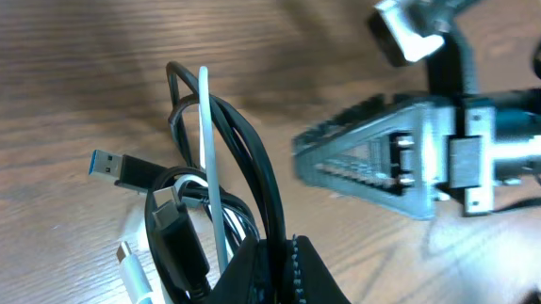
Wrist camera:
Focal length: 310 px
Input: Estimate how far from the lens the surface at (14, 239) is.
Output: 20.6 cm.
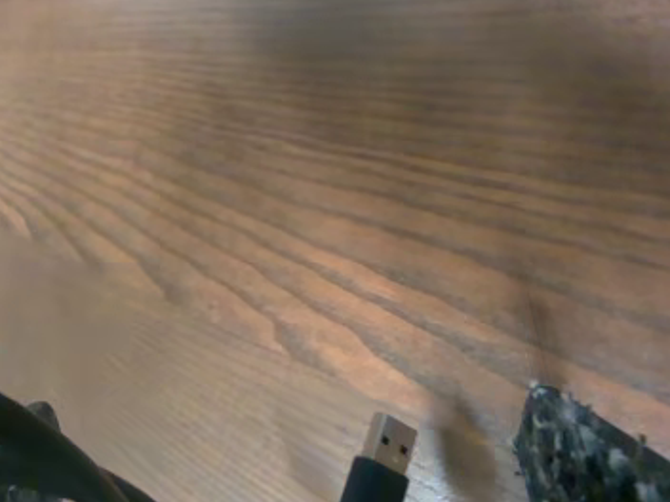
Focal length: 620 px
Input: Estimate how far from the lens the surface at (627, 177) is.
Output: 19.9 cm.
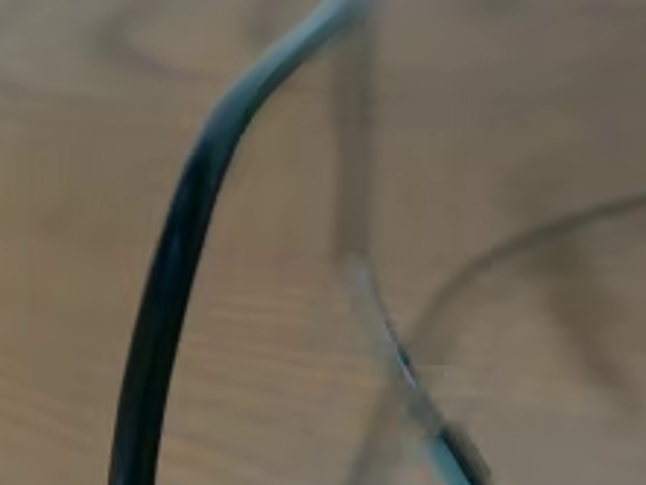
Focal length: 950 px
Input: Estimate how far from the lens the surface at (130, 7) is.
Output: 50.4 cm.
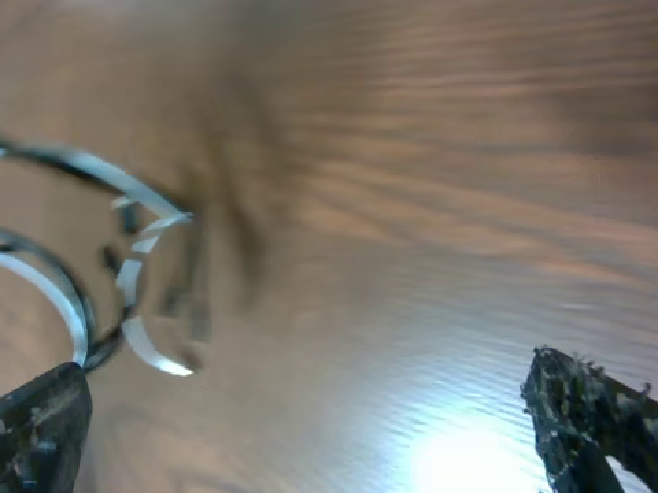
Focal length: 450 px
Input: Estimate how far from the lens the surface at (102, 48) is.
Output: 45.4 cm.
